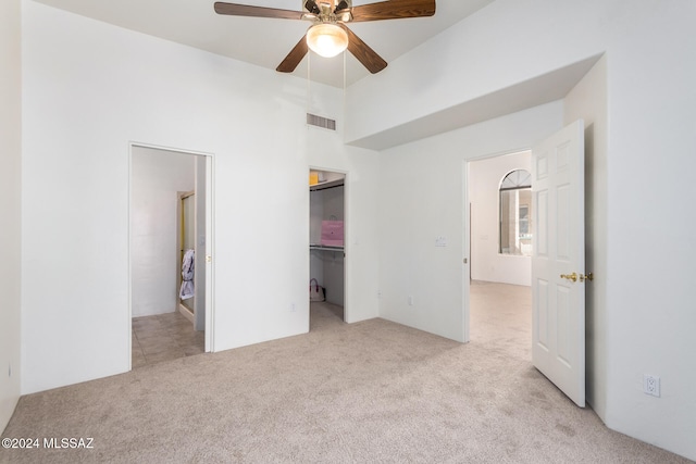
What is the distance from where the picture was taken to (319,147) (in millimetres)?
4312

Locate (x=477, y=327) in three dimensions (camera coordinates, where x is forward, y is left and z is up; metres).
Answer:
(4.39, -1.69, -1.24)

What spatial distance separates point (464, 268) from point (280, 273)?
2.13 metres

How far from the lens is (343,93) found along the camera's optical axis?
450cm

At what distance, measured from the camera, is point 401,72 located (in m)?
3.71

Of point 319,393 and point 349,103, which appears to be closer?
point 319,393

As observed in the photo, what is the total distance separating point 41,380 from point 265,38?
138 inches

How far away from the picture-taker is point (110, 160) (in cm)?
296

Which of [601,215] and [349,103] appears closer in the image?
[601,215]

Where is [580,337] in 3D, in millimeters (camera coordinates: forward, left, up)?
(2375, -1635, -743)

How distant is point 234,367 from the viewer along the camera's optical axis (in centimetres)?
311

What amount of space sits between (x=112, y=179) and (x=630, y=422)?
4249 millimetres

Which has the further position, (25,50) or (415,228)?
(415,228)

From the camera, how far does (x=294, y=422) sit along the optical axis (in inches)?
87.3

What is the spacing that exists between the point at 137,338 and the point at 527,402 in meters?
4.09

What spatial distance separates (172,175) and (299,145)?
94.9 inches

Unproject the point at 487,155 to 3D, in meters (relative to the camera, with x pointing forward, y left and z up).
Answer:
(3.63, -1.51, 0.82)

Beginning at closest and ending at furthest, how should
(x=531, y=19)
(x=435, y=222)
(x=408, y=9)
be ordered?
(x=408, y=9) → (x=531, y=19) → (x=435, y=222)

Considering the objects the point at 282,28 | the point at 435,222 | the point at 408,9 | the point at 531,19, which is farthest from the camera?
the point at 435,222

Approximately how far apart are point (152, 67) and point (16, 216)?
1701 mm

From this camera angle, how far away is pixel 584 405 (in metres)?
2.39

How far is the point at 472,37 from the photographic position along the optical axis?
298 centimetres

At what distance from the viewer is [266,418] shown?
2.26 m
